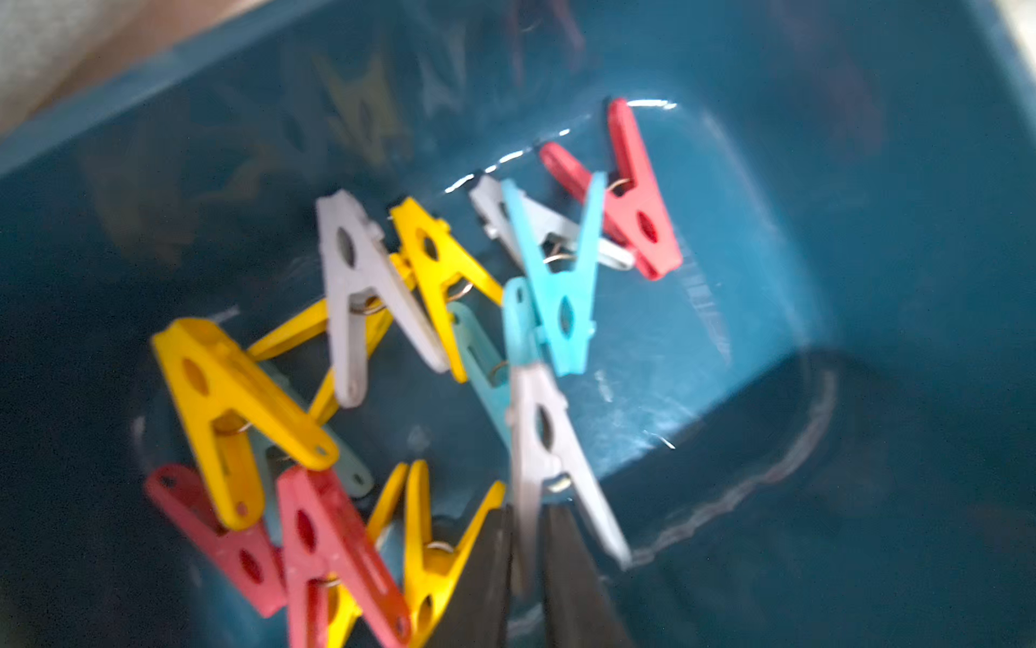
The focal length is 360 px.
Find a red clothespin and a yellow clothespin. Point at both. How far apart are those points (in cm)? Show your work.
Red clothespin: at (638, 225), depth ≈ 12.1 cm
Yellow clothespin: at (440, 262), depth ≈ 11.4 cm
Gap in the image plane ≈ 6.6 cm
Depth gap = 12.1 - 11.4 = 0.7 cm
Distance = √(gap in the image plane² + depth gap²) = √(6.6² + 0.7²) = 6.6 cm
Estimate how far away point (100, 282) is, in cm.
8.9
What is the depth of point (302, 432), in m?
0.104
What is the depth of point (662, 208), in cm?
11.8
